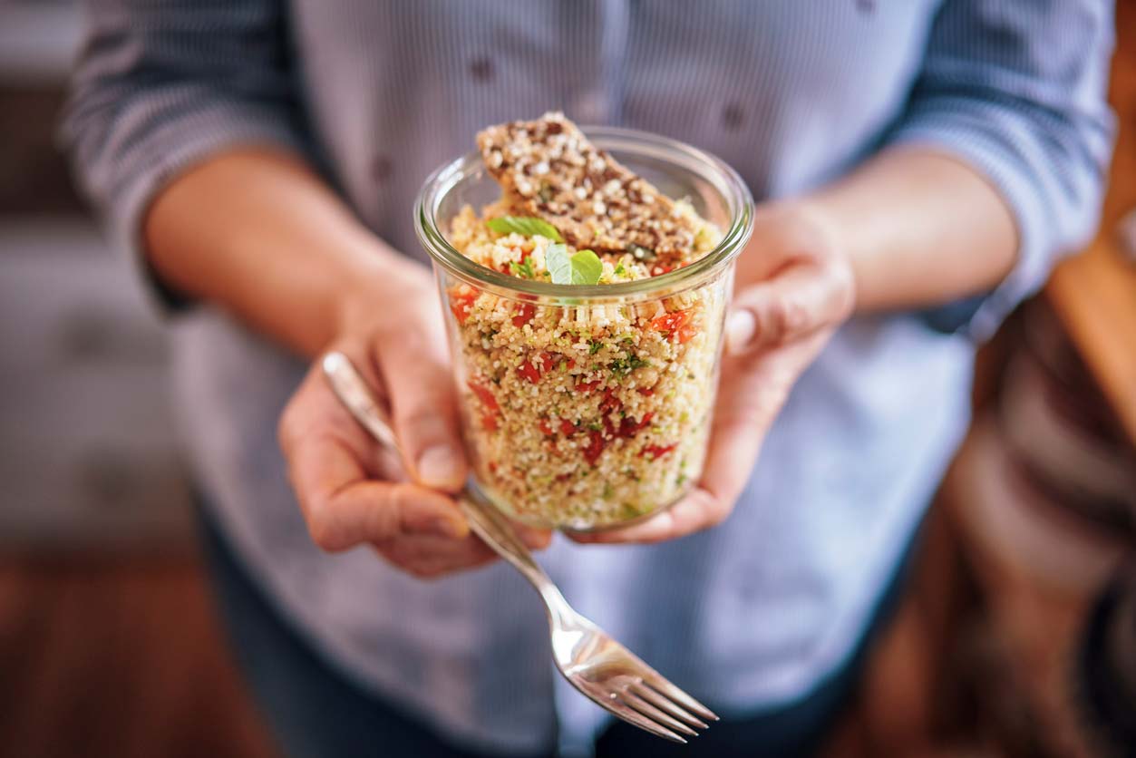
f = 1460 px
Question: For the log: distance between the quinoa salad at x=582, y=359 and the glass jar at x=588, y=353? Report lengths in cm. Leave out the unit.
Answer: 0.3

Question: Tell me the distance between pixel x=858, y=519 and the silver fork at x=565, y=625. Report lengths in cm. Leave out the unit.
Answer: 23.6

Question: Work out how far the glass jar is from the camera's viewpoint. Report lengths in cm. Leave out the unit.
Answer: 40.3

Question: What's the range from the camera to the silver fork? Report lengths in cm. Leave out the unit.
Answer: 44.3

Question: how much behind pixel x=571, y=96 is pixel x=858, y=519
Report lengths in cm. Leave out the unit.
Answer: 10.6

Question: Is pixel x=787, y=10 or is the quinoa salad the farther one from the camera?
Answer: pixel x=787, y=10

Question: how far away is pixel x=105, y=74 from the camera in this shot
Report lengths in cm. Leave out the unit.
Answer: 58.4

